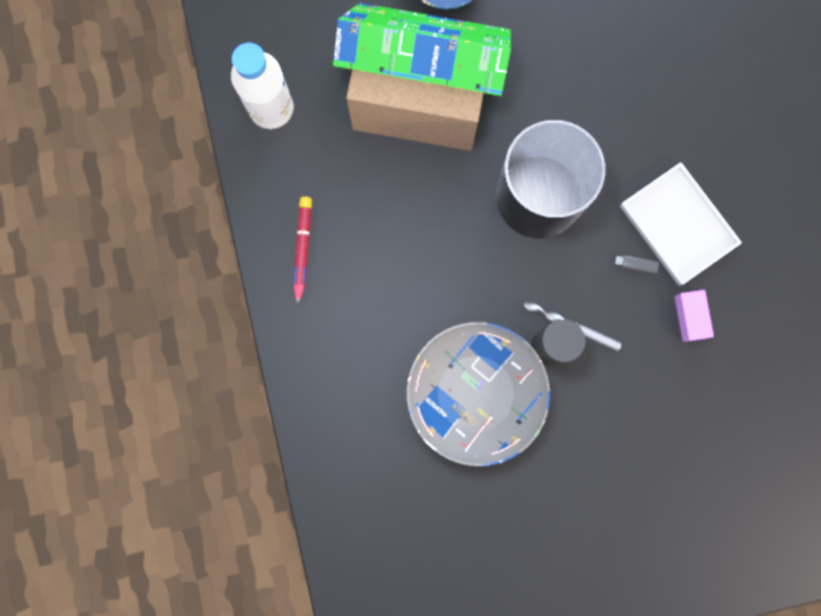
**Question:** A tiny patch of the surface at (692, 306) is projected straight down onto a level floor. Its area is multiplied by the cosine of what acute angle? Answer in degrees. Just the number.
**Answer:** 0

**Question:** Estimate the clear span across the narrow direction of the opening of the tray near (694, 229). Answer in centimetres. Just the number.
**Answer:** 7

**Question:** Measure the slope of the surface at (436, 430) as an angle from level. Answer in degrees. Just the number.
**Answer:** 44

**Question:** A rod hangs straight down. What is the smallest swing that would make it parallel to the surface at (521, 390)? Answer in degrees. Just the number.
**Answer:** 51

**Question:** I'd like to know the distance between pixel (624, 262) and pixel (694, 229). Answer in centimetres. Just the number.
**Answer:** 8

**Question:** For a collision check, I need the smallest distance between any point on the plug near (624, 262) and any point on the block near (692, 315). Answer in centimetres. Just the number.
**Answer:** 3

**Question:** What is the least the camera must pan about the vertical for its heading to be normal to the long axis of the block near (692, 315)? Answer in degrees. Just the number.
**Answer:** 82

